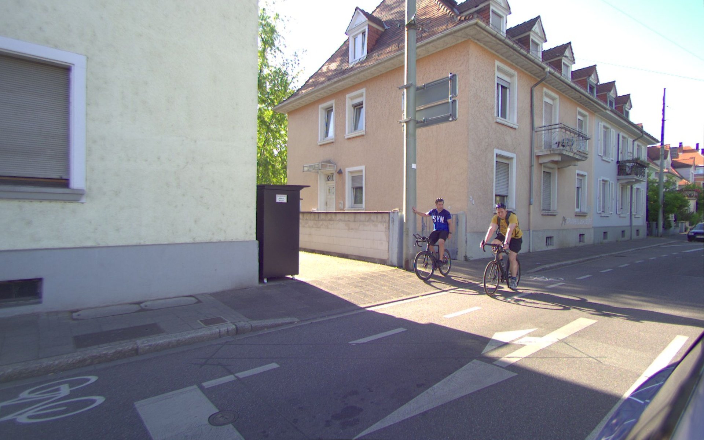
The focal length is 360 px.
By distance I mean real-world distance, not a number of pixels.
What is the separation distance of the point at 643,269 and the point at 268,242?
10948 mm

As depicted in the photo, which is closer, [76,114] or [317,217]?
[76,114]

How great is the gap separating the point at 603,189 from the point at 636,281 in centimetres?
1490

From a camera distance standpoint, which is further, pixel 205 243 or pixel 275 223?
pixel 275 223

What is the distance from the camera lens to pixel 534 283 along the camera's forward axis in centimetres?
841

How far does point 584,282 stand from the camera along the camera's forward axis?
8.69m

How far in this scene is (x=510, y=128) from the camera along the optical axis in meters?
13.8

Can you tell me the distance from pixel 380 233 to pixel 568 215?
40.3 feet

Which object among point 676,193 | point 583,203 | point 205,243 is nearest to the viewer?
point 205,243

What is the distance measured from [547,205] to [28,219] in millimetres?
17881

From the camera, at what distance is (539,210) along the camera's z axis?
614 inches

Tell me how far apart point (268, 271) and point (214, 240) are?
4.31ft

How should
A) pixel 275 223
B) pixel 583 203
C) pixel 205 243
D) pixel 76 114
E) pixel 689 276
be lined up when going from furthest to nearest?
1. pixel 583 203
2. pixel 689 276
3. pixel 275 223
4. pixel 205 243
5. pixel 76 114

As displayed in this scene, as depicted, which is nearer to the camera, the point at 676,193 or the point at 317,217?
the point at 317,217

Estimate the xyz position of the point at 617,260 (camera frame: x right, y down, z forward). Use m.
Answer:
(9.67, 1.55, 13.02)

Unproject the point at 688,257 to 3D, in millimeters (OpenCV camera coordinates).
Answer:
(13559, 1584, 14485)

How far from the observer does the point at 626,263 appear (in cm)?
1243

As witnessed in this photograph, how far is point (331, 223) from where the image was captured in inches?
481

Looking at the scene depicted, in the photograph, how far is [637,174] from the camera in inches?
895

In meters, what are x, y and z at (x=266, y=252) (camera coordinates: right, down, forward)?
(-1.64, 0.72, 7.41)

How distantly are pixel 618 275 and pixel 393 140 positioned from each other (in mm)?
8544

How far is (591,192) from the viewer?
19898 millimetres

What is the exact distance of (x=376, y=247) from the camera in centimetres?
1055
